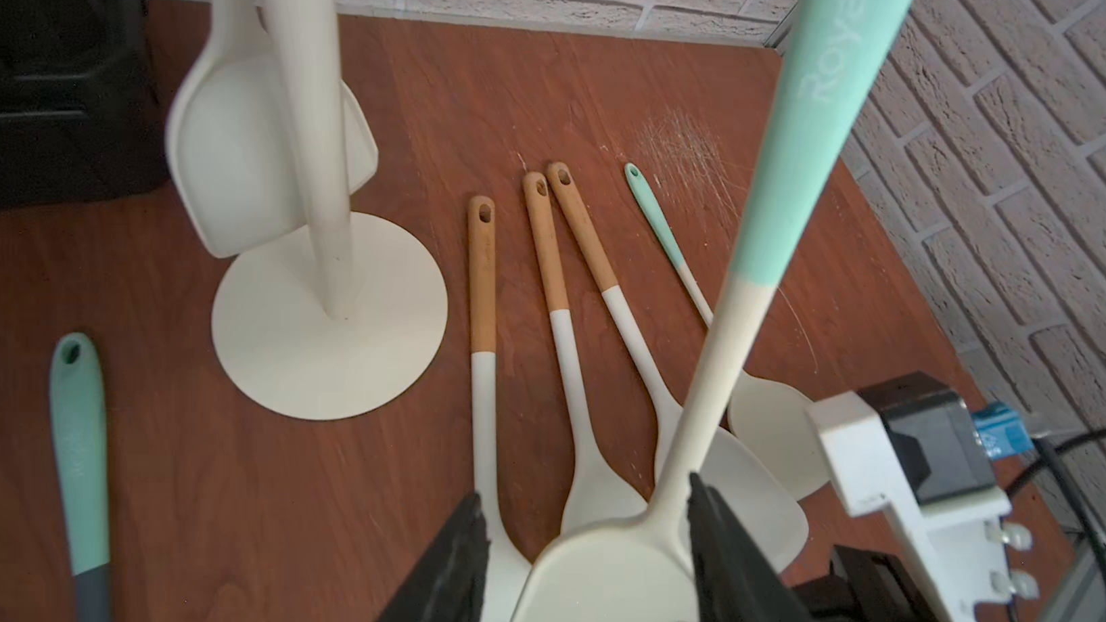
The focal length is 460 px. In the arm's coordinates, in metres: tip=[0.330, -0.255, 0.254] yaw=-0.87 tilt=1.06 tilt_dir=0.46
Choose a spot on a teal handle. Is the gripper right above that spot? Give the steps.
Teal handle: at (78, 415)
Spot straight below the gripper: (442, 528)
Offset right in the picture ≈ -0.196 m
Offset up in the picture ≈ 0.047 m
Picture right, in the arm's axes = (cos(yaw), sin(yaw)) = (cos(-0.87), sin(-0.87)) = (0.645, -0.764)
Picture up, in the arm's axes = (-sin(yaw), cos(yaw)) = (0.764, 0.645)
Move = offset right × picture right + offset up × picture up = -0.196 × (0.645, -0.764) + 0.047 × (0.764, 0.645) = (-0.091, 0.180) m
New position = tip + move = (0.330, -0.255) + (-0.091, 0.180) = (0.239, -0.075) m
Distance to move = √((-0.091)² + 0.180²) = 0.202 m
Lined up (within 0.02 m)? 0.202 ≥ 0.02, so no
